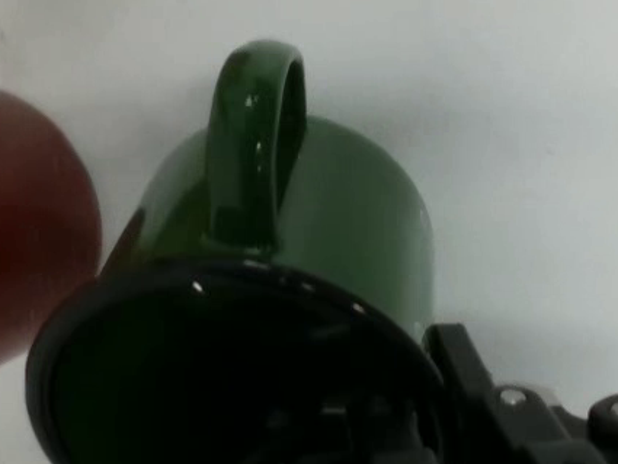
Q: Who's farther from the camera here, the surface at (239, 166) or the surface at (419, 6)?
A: The surface at (419, 6) sits farther back.
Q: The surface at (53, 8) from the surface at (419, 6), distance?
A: Just about 0.101 metres.
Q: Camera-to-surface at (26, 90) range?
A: Its depth is about 0.255 metres.
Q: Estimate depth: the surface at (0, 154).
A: Around 0.231 metres.
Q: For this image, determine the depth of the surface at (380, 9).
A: 0.239 metres from the camera.
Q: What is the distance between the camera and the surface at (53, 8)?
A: Around 0.247 metres.
